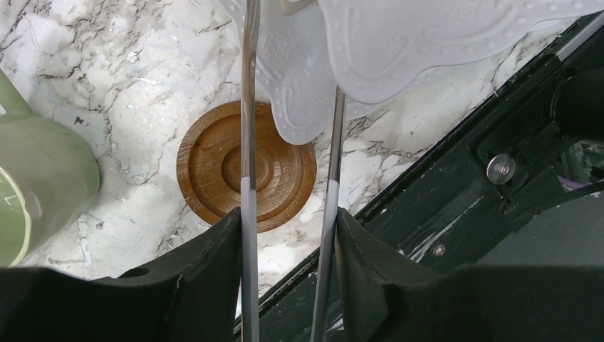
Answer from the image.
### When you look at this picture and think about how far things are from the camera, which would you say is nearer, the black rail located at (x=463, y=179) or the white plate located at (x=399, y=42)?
The white plate is the nearer one.

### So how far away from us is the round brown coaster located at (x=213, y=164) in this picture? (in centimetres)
Maybe 24.1 cm.

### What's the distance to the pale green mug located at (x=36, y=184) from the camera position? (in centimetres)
16.1 cm or so.

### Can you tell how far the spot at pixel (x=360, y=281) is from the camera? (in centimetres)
About 8.4 cm.

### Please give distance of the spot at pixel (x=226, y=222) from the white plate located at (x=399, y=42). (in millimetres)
Looks like 91 mm.

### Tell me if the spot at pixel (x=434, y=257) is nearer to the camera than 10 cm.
no

